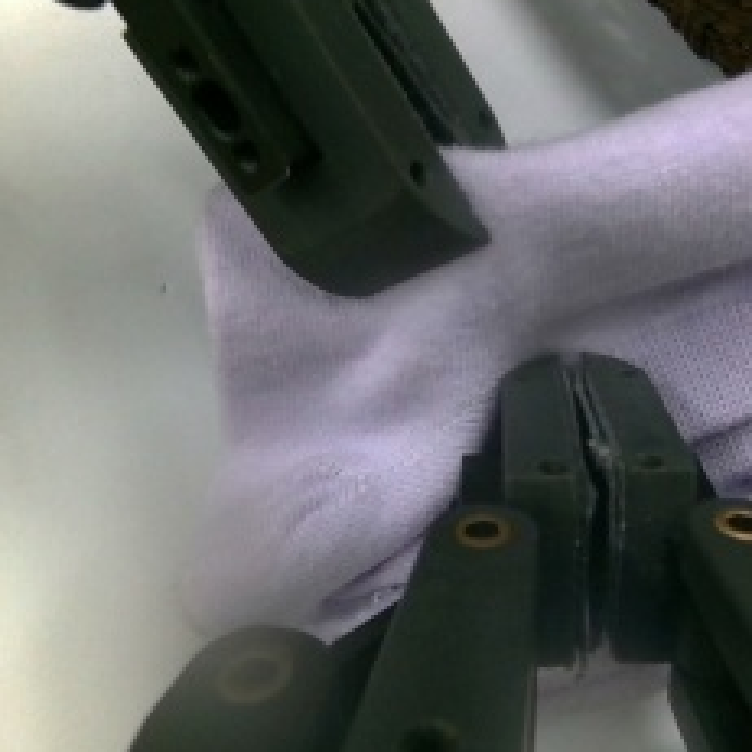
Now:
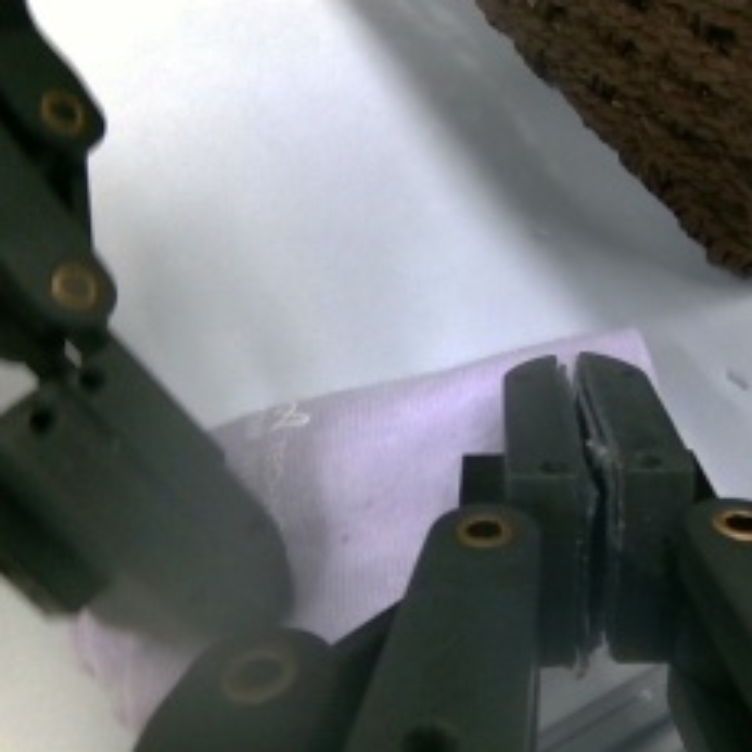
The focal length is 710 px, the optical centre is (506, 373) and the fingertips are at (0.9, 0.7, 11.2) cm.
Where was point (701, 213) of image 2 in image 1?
out of view
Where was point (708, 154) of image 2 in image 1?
out of view
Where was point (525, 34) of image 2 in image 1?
[694, 5]
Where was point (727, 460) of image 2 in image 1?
out of view
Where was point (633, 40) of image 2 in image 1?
out of view
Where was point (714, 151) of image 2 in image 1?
out of view
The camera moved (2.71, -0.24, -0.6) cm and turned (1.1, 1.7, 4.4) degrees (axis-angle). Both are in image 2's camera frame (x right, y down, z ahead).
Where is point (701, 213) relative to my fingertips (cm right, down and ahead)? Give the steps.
Match in image 1: out of view, so can't triangulate
Depth by eye ≈ 14.1 cm
Right of the camera = (x - centre x) × depth / focal length = (701 - 506) × 14.1 / 710 = 3.9 cm
Down from the camera = (y - centre y) × depth / focal length = (213 - 373) × 14.1 / 710 = -3.2 cm
From the fingertips = (right, down, depth) - fingertips = (3.9, -3.2, 14.1) - (0.9, 0.7, 11.2) = (3.0, -3.9, 2.9) cm
Is that point where the fingertips would close? no
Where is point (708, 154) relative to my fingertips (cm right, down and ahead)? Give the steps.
Match in image 1: out of view, so can't triangulate
Depth by eye ≈ 13.5 cm
Right of the camera = (x - centre x) × depth / focal length = (708 - 506) × 13.5 / 710 = 3.8 cm
Down from the camera = (y - centre y) × depth / focal length = (154 - 373) × 13.5 / 710 = -4.2 cm
From the fingertips = (right, down, depth) - fingertips = (3.8, -4.2, 13.5) - (0.9, 0.7, 11.2) = (2.9, -4.9, 2.3) cm
Is that point where the fingertips would close? no
